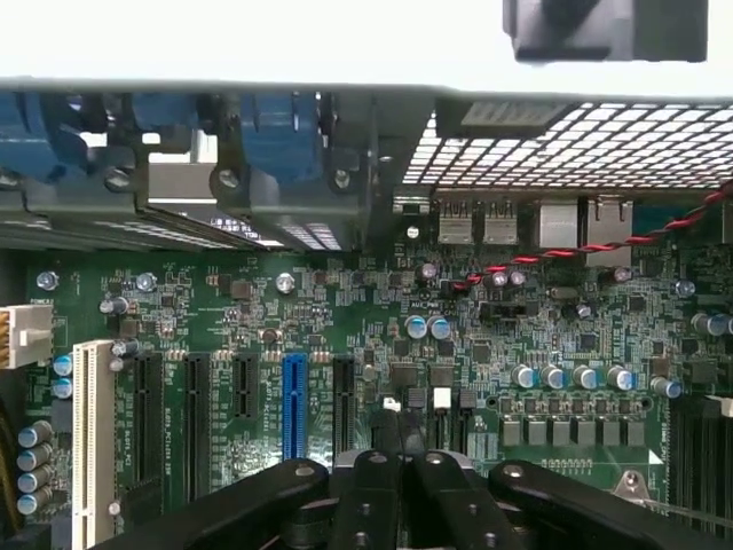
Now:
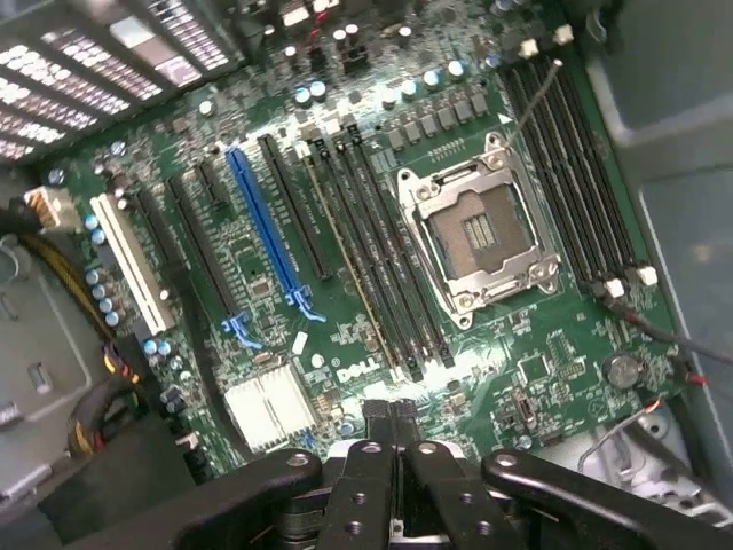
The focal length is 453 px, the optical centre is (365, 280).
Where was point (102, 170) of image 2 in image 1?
[111, 310]
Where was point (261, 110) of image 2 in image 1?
[354, 316]
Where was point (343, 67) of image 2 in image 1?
[480, 308]
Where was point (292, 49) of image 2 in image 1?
[431, 270]
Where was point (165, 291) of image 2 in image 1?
[117, 505]
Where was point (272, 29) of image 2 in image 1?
[416, 233]
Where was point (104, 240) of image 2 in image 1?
[69, 397]
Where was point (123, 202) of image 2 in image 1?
[118, 362]
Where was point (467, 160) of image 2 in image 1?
hidden
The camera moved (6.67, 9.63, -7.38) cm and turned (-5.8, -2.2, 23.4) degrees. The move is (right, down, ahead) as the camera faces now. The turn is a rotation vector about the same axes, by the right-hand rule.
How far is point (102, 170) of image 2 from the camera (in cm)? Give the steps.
Same point in image 1: (111, 310)
Lens distortion: small
Corrected for the turn = (111, 310) rotated by (5.8, 2.2, -23.4) degrees = (158, 357)
Shift in y = 357 - 170 = 187 px
Pixels from centre = 357 - 280 = 77 px
Depth = (focal length × move down - pixels from centre × move ahead) / shift = (453 × 9.63 - 77 × (-7.38)) / 187 = (4362.39 - (-568.26)) / 187 = 4930.65 / 187 = 26.4 cm
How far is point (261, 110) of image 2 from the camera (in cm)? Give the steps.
Same point in image 1: (354, 316)
Lens distortion: small
Corrected for the turn = (354, 316) rotated by (5.8, 2.2, -23.4) degrees = (377, 269)
Shift in y = 269 - 110 = 159 px
Pixels from centre = 269 - 280 = -11 px
Depth = (focal length × move down - pixels from centre × move ahead) / shift = (453 × 9.63 - (-11) × (-7.38)) / 159 = (4362.39 - 81.18) / 159 = 4281.21 / 159 = 26.9 cm
